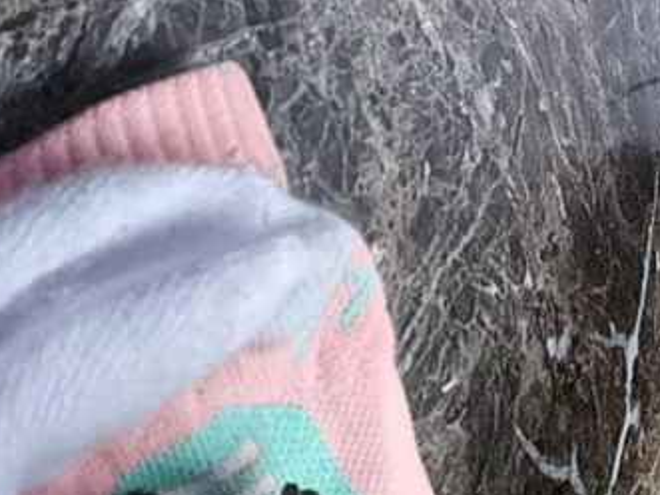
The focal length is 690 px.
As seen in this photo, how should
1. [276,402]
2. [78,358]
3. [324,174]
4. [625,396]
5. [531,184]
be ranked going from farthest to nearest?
[625,396] → [531,184] → [324,174] → [276,402] → [78,358]

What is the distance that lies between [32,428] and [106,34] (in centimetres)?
6.6

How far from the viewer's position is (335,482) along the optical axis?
109 millimetres

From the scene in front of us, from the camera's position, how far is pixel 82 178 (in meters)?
0.08

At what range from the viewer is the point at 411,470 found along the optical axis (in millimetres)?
121

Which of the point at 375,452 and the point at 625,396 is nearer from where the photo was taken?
the point at 375,452

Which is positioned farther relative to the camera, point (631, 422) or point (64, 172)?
point (631, 422)

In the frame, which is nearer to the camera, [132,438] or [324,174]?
[132,438]

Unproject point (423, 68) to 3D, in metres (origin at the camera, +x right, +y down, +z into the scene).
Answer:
(0.025, -0.045, 0.170)

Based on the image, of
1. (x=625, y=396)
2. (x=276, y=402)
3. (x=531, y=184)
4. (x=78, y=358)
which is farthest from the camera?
(x=625, y=396)

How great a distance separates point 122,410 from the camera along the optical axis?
3.14 inches

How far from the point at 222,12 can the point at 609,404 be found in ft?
0.65

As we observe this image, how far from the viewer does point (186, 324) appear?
0.08 m

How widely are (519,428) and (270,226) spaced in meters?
0.13

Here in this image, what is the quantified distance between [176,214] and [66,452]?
3.4 centimetres

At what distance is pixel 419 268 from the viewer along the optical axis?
0.16m

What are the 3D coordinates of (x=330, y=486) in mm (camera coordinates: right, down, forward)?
(1, 39, 108)

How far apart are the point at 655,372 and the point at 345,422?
22.4 centimetres

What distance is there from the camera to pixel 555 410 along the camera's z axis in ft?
0.67

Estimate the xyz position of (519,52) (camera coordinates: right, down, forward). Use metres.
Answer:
(0.063, -0.061, 0.213)

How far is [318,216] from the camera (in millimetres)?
100

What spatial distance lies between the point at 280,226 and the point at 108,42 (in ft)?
0.14

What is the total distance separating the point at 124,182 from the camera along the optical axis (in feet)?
0.28
